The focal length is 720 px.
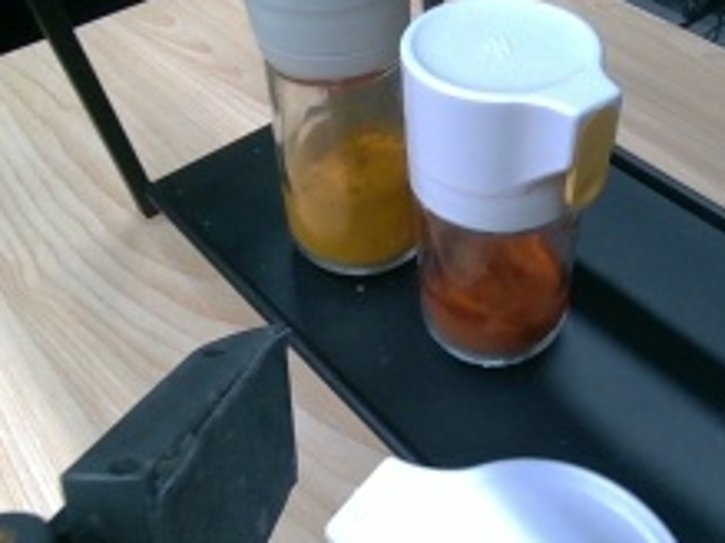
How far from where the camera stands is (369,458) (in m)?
0.284

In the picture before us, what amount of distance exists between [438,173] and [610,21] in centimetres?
33.3

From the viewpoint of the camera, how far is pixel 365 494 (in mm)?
134

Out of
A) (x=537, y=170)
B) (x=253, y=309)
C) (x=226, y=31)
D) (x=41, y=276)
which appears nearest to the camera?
(x=537, y=170)

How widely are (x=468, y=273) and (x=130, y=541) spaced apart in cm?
18.8

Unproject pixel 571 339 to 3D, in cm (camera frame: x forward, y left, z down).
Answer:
(29.2, -8.8, 2.8)

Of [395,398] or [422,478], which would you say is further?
[395,398]

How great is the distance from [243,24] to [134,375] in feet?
0.952

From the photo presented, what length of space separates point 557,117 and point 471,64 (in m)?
0.032

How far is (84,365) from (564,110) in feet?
0.796

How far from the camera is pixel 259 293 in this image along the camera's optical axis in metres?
0.330

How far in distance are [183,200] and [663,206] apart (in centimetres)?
23.9

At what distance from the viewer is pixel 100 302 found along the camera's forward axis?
36.0 centimetres

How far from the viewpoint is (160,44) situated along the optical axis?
0.514 m

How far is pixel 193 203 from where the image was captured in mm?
378

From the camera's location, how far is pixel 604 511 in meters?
0.124

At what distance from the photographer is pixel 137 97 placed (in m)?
0.474

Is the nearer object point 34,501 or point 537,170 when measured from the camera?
point 537,170

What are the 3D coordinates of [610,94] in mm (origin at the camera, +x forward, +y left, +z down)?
(189, -67, -48)

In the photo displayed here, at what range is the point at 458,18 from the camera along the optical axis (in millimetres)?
223

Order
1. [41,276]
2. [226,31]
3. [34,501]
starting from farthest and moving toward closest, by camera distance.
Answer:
[226,31] > [41,276] > [34,501]

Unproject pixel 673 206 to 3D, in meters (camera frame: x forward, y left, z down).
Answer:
(0.338, -0.154, -0.033)
